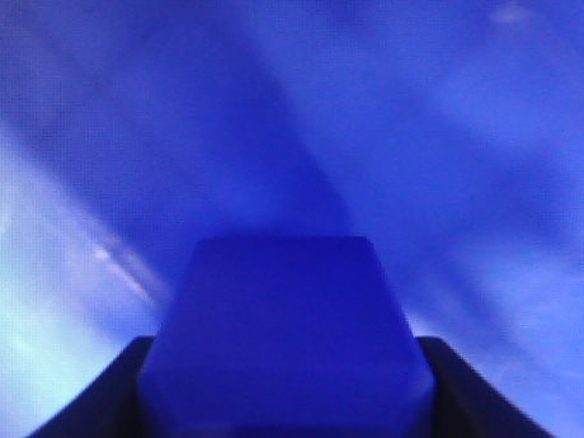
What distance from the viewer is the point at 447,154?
0.422ft

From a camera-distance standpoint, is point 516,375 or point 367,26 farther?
point 516,375

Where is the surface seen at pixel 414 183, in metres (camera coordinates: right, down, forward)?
(0.025, -0.007, 0.129)

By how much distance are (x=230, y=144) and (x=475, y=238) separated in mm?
55

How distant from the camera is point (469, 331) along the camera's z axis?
0.462 ft

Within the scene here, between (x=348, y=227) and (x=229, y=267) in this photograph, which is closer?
(x=229, y=267)

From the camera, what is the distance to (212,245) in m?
0.131

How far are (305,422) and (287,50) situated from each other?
0.071m

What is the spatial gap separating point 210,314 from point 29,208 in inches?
2.18

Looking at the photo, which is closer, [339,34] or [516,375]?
[339,34]

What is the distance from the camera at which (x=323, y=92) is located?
0.405 ft

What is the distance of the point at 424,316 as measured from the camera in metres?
0.141

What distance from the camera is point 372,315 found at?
9.7 cm

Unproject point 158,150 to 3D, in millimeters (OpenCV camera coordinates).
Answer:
(-27, -14, 128)

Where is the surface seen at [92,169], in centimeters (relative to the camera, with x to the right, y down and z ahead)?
(-4.1, -1.0, 12.9)

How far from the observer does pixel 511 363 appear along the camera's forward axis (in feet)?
0.468

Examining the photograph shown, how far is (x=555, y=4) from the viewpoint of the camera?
0.117 meters

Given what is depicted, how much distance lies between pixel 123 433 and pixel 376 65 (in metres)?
0.080

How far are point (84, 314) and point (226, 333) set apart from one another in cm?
5.8

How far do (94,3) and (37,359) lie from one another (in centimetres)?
8.1

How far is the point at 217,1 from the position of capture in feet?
0.388
